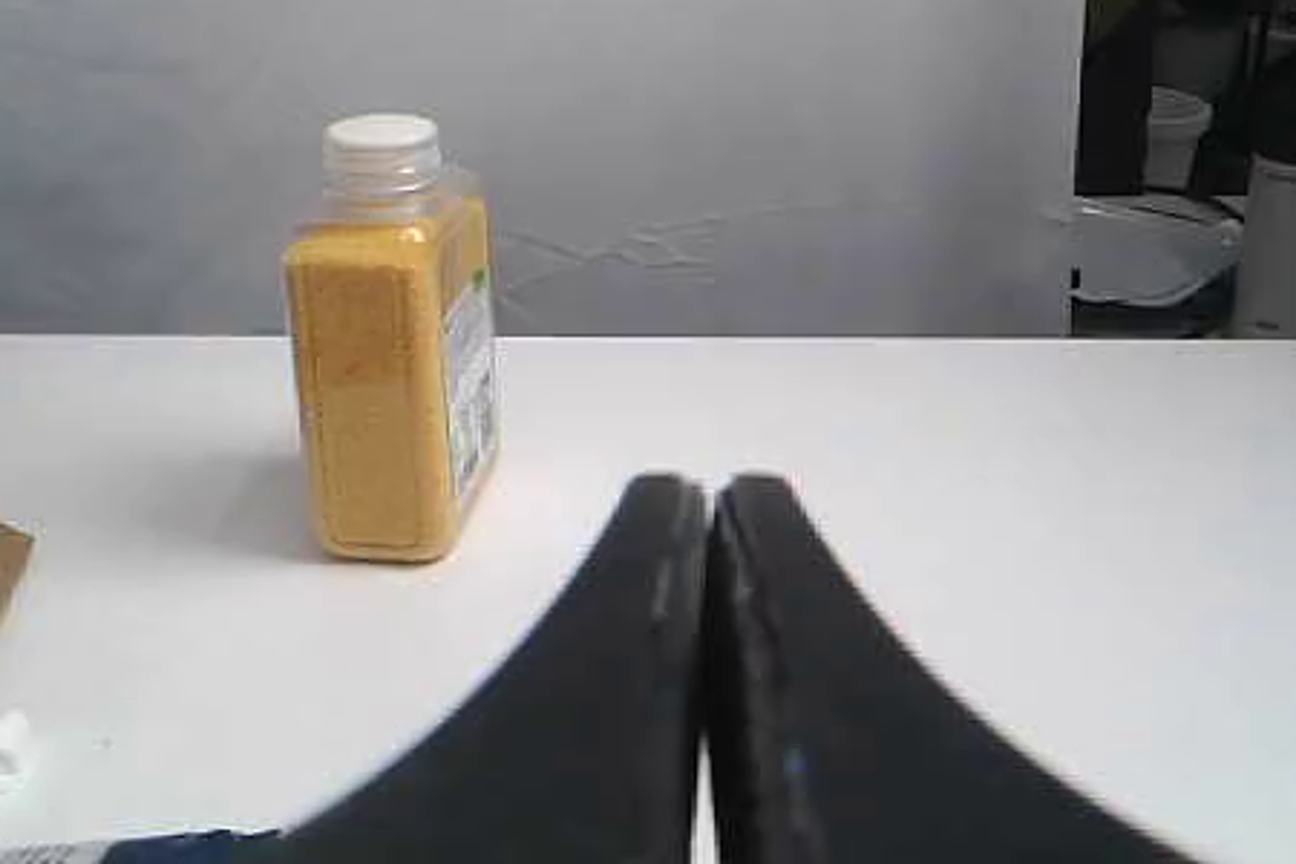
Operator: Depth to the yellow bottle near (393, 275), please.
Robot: Approx. 48.7 cm.
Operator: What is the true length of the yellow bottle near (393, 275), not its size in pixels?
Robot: Approx. 16.5 cm.
